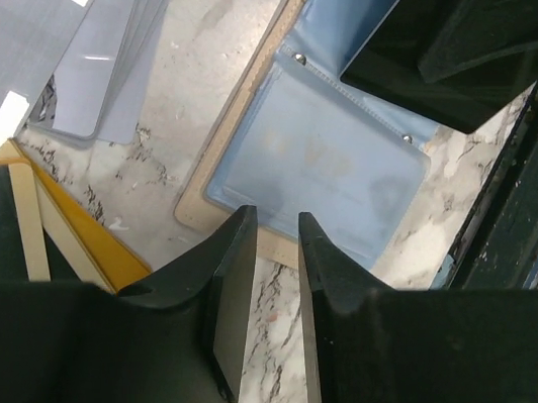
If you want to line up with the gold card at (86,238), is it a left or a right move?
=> Left!
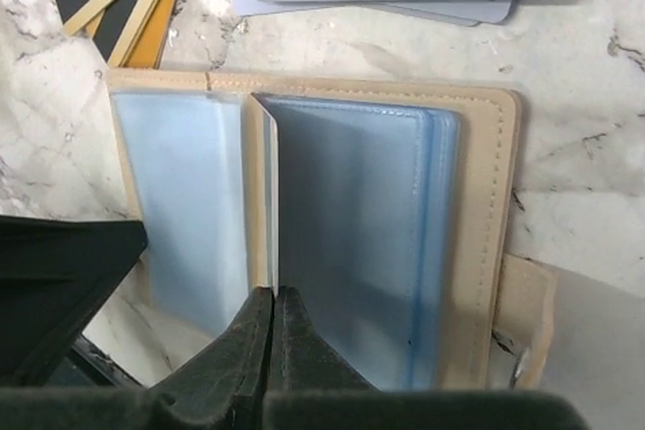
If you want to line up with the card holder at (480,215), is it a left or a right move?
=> Right!
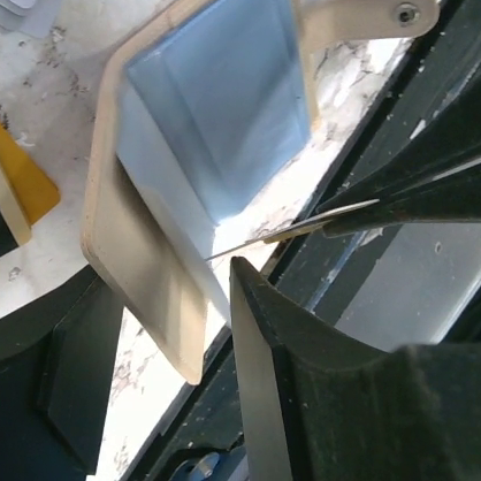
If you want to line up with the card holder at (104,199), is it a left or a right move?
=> Left!
